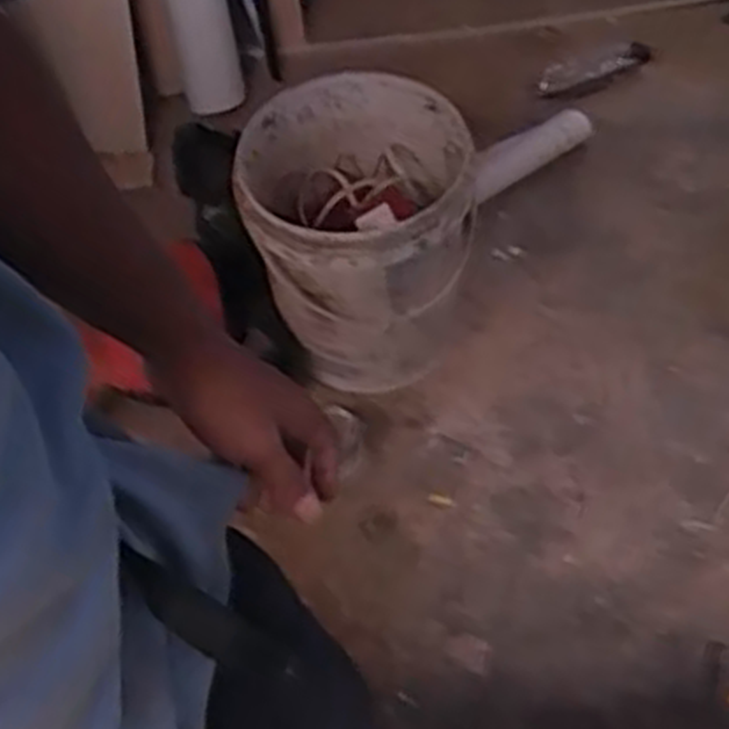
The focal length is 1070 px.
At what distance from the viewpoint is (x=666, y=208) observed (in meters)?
1.720

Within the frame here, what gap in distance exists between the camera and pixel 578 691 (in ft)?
4.289

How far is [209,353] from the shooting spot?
57.5cm

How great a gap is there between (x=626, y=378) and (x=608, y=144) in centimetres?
45.3

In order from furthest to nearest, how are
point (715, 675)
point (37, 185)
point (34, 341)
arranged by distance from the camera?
point (715, 675), point (37, 185), point (34, 341)

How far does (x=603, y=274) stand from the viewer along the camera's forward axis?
5.505 feet

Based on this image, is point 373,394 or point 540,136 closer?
point 373,394

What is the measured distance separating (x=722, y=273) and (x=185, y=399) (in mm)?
1282

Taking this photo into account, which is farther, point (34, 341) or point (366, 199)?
point (366, 199)

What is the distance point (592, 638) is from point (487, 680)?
0.143 m

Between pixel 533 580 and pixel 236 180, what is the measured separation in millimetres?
639

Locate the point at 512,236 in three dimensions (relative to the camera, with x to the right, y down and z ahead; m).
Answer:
(0.235, -0.208, 1.716)

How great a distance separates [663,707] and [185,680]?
90.6 cm

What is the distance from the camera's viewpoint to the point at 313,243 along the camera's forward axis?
1.300 metres

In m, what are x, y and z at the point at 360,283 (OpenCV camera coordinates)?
(-0.006, -0.107, 1.387)

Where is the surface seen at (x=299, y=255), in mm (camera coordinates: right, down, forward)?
(-82, -137, 1319)

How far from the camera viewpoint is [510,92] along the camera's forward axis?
182.8cm

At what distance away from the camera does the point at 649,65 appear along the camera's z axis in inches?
75.22

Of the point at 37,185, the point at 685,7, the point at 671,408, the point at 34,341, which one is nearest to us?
the point at 34,341

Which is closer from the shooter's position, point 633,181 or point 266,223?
point 266,223

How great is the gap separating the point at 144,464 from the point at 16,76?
0.200 m

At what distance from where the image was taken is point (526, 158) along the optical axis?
1839 millimetres

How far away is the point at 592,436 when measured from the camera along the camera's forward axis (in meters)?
1.532
